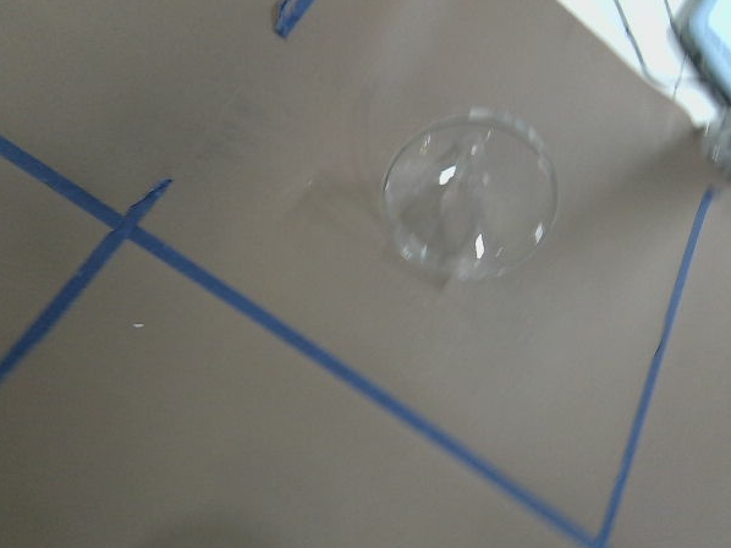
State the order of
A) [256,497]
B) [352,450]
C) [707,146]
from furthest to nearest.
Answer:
1. [707,146]
2. [352,450]
3. [256,497]

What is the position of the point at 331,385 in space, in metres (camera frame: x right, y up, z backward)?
(-0.021, -0.070, -0.353)

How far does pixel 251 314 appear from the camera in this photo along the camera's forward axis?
13.60 inches

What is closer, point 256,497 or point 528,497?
point 256,497

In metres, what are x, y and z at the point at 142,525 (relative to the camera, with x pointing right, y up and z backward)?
(-0.119, -0.134, -0.301)

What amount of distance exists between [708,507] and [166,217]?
45.0 centimetres

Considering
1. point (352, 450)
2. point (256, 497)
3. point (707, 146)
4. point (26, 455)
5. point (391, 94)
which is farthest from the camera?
point (707, 146)

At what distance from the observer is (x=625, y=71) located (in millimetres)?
513

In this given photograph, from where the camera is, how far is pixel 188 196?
34.9cm

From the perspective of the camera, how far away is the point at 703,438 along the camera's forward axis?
450 mm

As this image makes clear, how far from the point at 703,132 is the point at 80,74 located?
522mm

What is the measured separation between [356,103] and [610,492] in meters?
0.333

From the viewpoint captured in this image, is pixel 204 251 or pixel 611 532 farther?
pixel 611 532

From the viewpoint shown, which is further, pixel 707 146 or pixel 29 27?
pixel 707 146

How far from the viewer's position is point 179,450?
315 mm

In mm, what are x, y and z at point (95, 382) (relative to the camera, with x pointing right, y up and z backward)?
(-147, -59, -308)

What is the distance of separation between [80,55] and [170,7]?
0.068 meters

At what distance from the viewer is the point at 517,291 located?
1.370 ft

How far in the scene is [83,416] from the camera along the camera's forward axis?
0.303 m

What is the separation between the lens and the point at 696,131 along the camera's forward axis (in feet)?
1.730

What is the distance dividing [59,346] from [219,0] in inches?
9.81

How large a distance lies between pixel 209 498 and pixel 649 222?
0.403 meters

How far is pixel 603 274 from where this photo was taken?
45.0 cm
